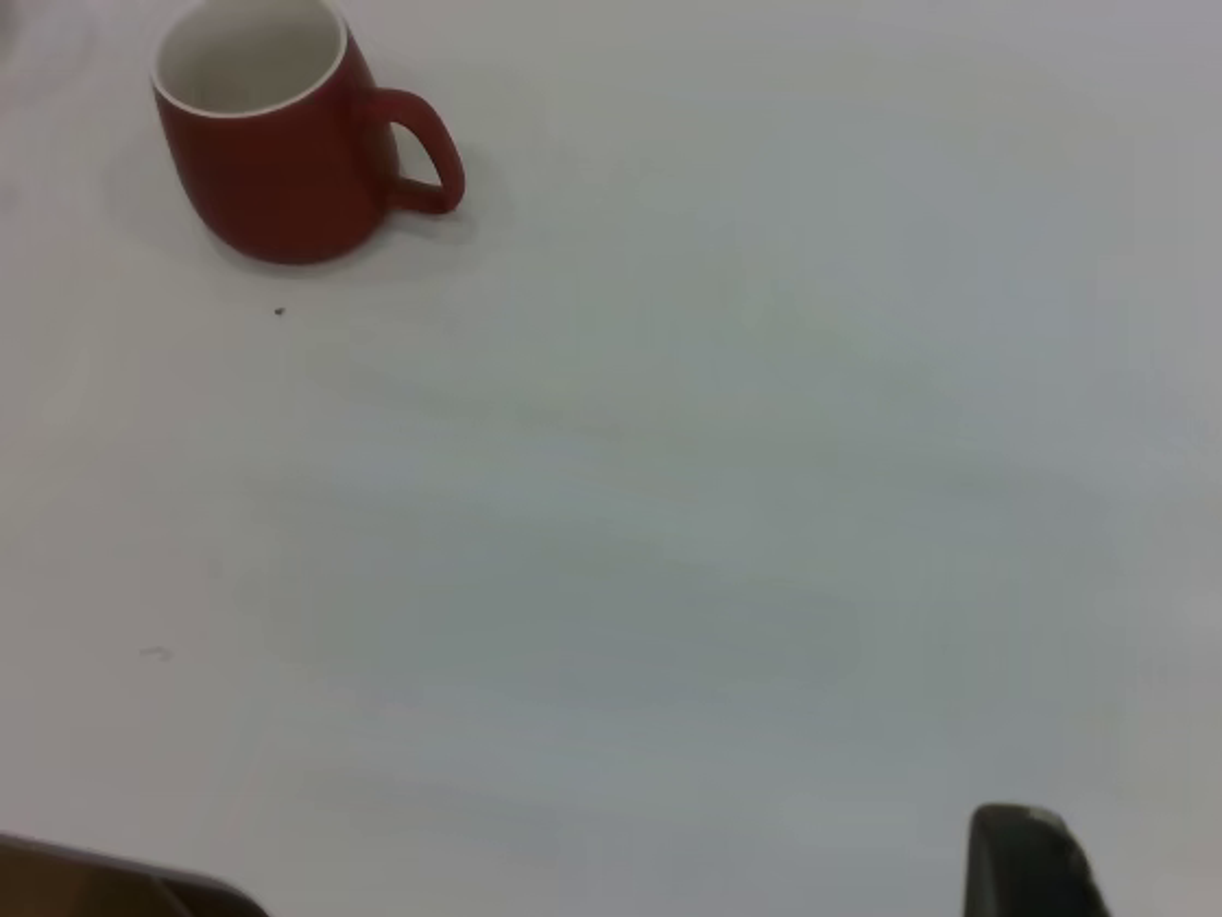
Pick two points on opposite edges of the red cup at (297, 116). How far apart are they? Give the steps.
Real size ≈ 8.9 cm
Opposite edges: (175, 165), (374, 87)
Apparent size = √((374 − 175)² + (165 − 87)²) = 214 px
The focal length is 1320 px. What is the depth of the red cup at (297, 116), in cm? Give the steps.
Distance from the camera = focal length × real size ÷ apparent size = 1320 × 8.9 ÷ 214 = 54.9 cm
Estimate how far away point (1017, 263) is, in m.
0.587
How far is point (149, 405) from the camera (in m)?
0.563
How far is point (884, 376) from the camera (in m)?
0.560
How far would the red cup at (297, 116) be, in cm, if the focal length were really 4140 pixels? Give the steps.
Distance from the camera = focal length × real size ÷ apparent size = 4140 × 8.9 ÷ 214 = 172.2 cm
